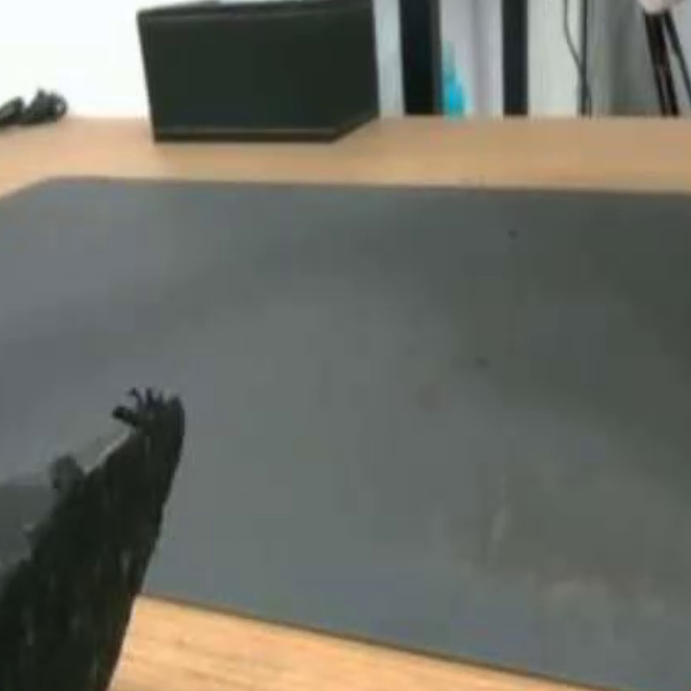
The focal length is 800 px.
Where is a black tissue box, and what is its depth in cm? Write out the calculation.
Location: (283, 69)
Opposite edges: (146, 79), (376, 63)
Size in the image = sqrt((376 - 146)^2 + (79 - 63)^2) = 231 px
Real size: about 22.8 cm
Distance = focal length * real size / size in the image = 800 * 22.8 / 231 = 79.0 cm
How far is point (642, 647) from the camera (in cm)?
21.9
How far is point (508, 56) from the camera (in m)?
1.46
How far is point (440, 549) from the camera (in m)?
0.26
